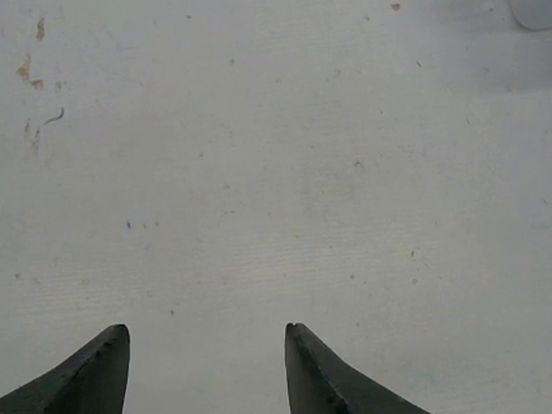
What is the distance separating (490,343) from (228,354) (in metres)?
0.17

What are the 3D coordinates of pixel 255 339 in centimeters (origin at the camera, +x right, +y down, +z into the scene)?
(-1.3, 8.4, 31.8)

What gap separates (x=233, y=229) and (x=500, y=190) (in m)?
0.19

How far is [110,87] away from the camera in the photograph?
34.8 cm

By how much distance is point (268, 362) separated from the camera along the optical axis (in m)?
0.32

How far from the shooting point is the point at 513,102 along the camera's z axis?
38.0cm

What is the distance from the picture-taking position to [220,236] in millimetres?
332

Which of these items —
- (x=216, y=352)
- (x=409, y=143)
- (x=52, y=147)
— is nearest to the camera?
(x=216, y=352)

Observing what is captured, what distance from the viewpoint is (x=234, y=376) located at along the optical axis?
310 mm

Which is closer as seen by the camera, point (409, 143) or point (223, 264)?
point (223, 264)

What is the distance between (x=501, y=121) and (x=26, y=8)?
34.6 cm

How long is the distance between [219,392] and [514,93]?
29.4 cm

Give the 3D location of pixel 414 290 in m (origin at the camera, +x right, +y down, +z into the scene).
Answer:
(0.091, 0.056, 0.338)

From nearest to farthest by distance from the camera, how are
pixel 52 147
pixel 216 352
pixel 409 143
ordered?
pixel 216 352 → pixel 52 147 → pixel 409 143

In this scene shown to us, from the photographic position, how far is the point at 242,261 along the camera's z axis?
1.081 feet

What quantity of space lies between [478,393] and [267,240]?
0.17 meters

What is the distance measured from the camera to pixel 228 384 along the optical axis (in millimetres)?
309

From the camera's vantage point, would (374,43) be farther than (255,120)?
Yes

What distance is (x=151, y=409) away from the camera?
0.30 metres

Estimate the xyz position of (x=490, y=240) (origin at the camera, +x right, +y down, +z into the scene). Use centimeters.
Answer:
(14.4, 2.3, 35.3)

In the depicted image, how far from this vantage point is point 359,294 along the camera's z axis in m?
0.33

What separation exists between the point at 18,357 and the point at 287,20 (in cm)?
29.3
